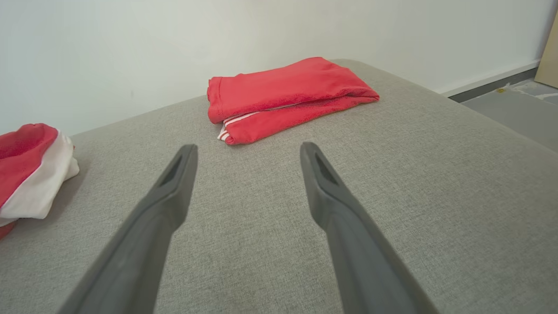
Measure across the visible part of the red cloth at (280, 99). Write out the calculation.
Physical size ≈ 20.8 cm
Edge pixels: (208, 114), (365, 83)
Apparent size = √((365 - 208)² + (114 - 83)²) = 160 px
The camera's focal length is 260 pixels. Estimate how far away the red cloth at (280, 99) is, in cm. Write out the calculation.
Distance from the camera = focal length × physical size / apparent size = 260 × 20.8 / 160 = 33.8 cm
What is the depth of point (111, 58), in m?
0.56
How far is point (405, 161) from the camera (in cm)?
23.4
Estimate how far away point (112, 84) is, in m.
0.58
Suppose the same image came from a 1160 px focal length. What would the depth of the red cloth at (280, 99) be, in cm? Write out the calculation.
Distance from the camera = focal length × physical size / apparent size = 1160 × 20.8 / 160 = 150.8 cm
